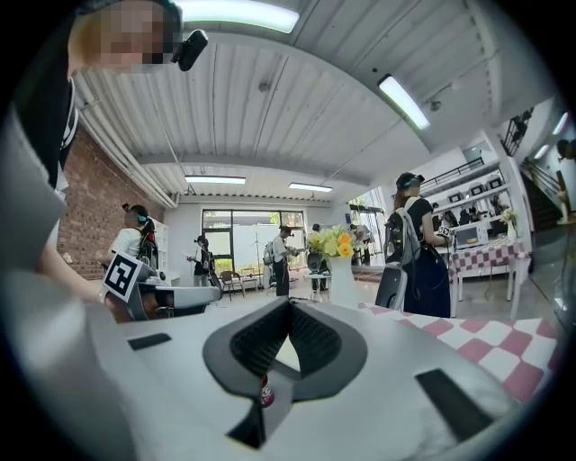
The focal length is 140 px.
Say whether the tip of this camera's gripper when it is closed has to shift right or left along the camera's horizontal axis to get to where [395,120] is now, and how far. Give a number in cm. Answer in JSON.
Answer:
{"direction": "right", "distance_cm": 177.7}

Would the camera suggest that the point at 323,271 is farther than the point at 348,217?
No

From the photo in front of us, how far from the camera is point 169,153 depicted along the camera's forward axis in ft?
6.18

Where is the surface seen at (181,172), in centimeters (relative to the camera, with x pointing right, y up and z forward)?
(-240.8, 122.9, 247.0)

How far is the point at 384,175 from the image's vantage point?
131.05 inches

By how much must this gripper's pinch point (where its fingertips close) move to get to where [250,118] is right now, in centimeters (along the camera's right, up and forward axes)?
(-54.4, 164.0, 153.0)

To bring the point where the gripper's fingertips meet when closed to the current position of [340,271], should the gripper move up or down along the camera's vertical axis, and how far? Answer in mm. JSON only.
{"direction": "down", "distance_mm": 94}

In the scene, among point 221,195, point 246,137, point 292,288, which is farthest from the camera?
point 221,195

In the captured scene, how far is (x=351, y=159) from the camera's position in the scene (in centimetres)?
263.4

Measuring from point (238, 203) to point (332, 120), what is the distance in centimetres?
345.5

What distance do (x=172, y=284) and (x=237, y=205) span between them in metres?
2.99

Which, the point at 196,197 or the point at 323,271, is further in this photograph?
the point at 196,197

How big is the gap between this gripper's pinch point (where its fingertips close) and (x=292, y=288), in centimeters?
369.2

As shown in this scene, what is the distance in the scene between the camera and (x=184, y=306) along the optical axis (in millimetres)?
157

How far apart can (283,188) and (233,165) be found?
6.346 feet

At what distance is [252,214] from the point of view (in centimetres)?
449.4

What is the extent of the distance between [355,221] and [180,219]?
6107 mm

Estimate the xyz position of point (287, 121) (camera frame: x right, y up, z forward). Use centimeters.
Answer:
(-1.3, 160.6, 175.5)

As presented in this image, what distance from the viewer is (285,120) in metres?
1.74

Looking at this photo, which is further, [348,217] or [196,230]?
[348,217]

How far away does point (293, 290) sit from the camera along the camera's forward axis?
3273mm

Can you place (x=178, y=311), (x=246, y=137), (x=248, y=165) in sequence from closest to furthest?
(x=178, y=311) < (x=246, y=137) < (x=248, y=165)

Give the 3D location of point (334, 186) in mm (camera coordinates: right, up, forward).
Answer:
(1457, 1275, 4092)

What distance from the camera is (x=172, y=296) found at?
0.15 meters

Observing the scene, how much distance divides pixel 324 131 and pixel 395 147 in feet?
5.54

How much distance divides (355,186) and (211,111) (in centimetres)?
432.0

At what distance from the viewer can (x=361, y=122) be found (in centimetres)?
173.6
